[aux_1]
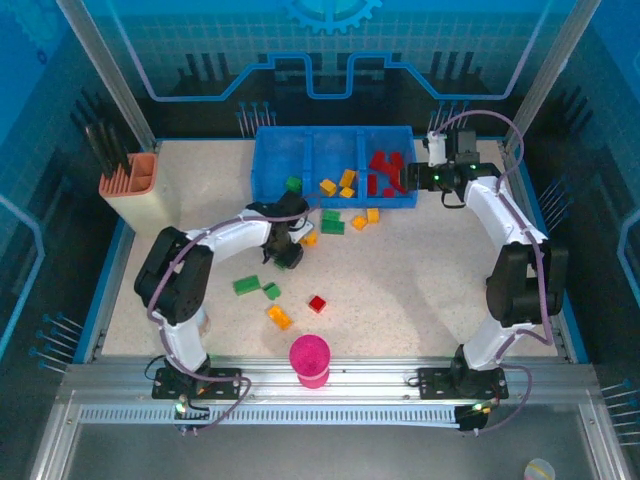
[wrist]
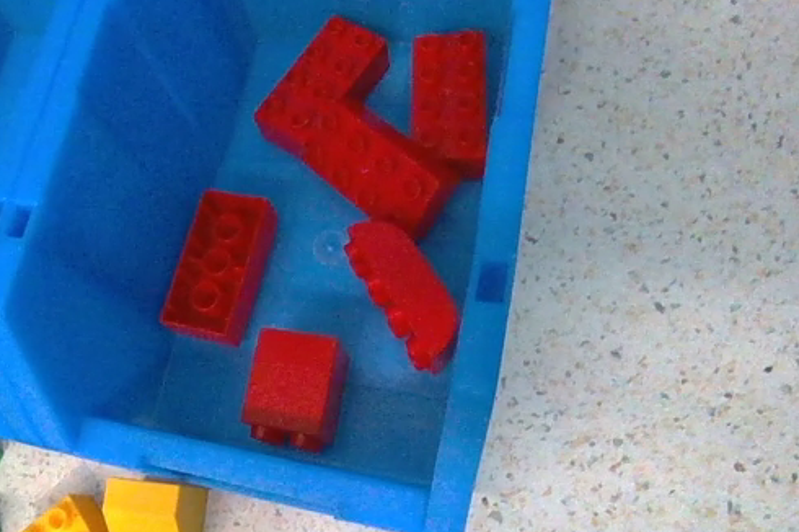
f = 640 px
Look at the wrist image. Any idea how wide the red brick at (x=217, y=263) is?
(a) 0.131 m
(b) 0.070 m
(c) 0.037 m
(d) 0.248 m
c

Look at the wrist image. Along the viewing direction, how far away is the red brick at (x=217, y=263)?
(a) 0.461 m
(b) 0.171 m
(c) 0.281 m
c

